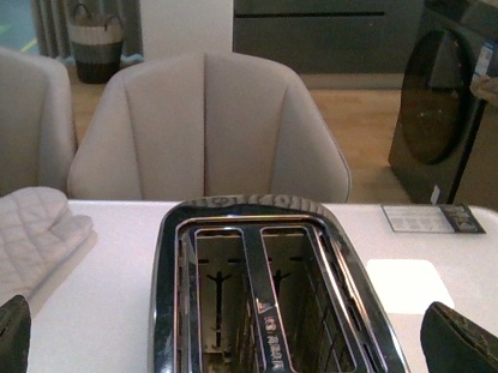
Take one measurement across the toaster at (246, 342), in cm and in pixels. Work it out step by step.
Physical size ≈ 15.0 cm
Endpoints: (149, 344), (398, 340)
Apparent size = √((398 − 149)² + (344 − 340)²) = 249 px
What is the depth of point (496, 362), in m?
0.079
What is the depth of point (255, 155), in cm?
90.7
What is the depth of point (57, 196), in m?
0.733
